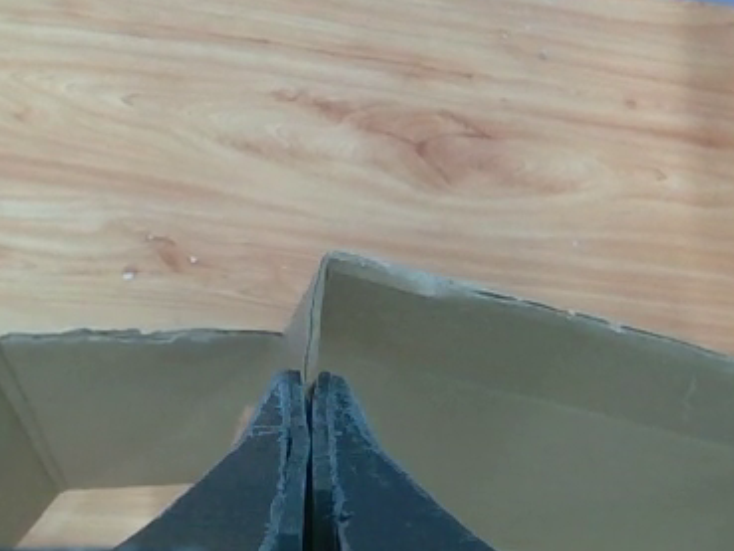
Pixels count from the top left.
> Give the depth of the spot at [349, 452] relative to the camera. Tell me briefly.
Depth: 4 inches.
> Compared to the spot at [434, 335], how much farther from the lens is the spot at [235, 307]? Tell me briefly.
Approximately 10 inches.
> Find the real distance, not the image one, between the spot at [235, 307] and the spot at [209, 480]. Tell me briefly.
They're about 13 inches apart.
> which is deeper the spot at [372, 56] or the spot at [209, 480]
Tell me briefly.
The spot at [372, 56] is farther.
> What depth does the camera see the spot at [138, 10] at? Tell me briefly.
It's roughly 20 inches from the lens.
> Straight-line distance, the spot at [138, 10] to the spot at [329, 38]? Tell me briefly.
Just about 4 inches.
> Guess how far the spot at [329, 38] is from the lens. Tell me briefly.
Roughly 20 inches.
